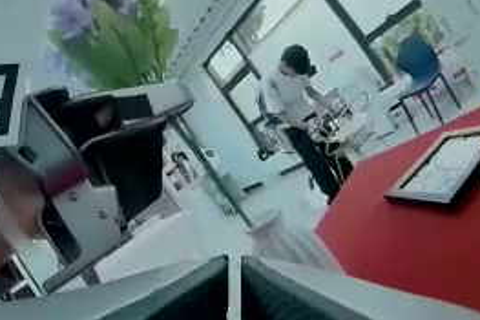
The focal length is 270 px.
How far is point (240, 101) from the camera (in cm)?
480.1
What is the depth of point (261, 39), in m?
4.193
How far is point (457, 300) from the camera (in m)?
0.147
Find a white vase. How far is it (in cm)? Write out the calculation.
Position in the image: (280, 240)
Opposite edges: (247, 230), (326, 245)
Span in the image = sqrt((326 - 247)**2 + (245 - 230)**2) = 80 px
Physical span ~ 6.5 cm
Distance = focal length * physical span / span in the image = 270 * 6.5 / 80 = 21.9 cm
